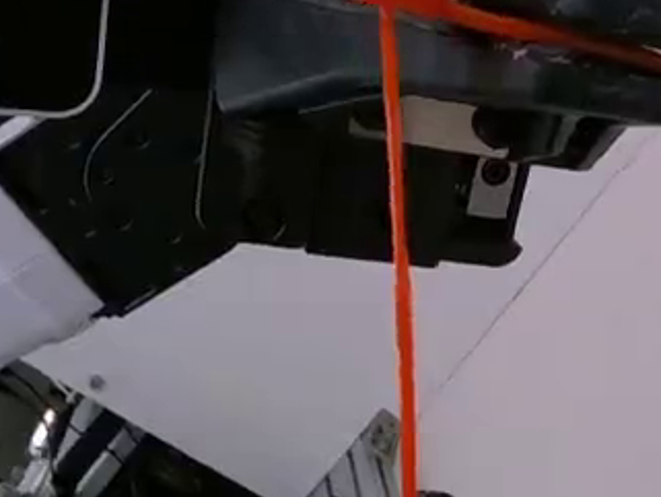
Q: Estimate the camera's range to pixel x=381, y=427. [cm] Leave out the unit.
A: 86.5
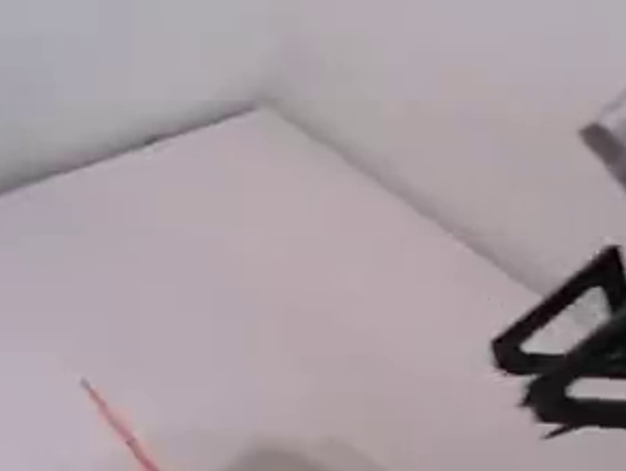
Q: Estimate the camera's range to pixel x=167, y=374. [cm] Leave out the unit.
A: 55.6
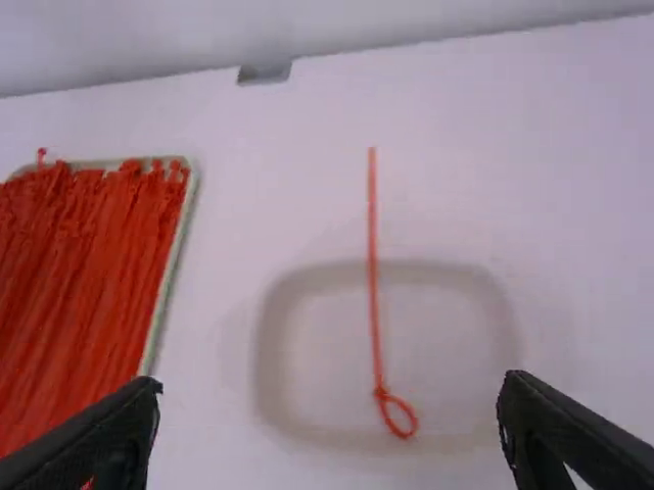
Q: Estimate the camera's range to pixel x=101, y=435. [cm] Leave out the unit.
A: 7.3
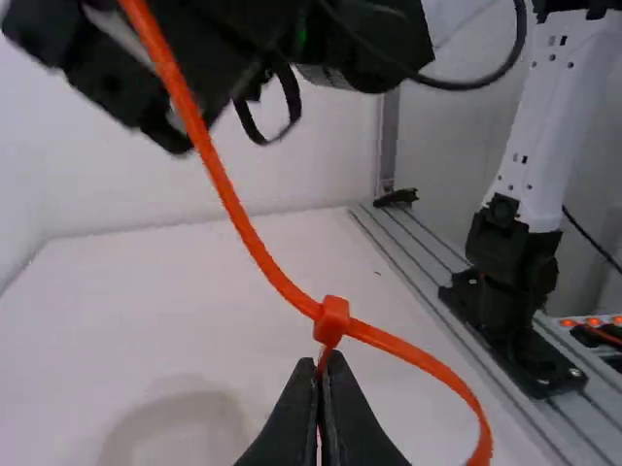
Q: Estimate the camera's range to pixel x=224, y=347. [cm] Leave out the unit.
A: 51.4
